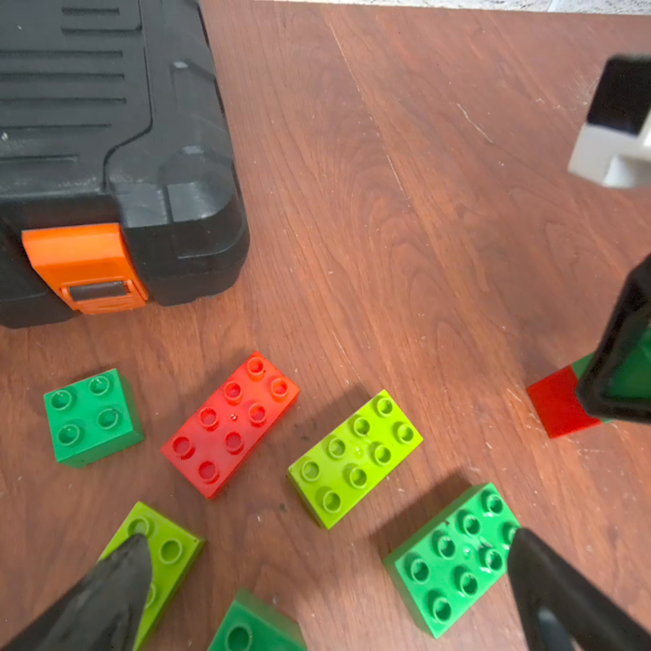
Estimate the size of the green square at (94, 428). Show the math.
Real span ≈ 3.6 cm
Edge pixels: (77, 382), (105, 457)
Span in the image = √((105 - 77)² + (457 - 382)²) = 80 px
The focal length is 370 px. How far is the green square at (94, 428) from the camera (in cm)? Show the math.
Distance from the camera = focal length × real span / span in the image = 370 × 3.6 / 80 = 16.6 cm
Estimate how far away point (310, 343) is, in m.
0.223
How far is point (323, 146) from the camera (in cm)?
29.6
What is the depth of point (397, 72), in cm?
35.7
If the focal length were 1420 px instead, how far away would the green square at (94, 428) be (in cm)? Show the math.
Distance from the camera = focal length × real span / span in the image = 1420 × 3.6 / 80 = 63.9 cm
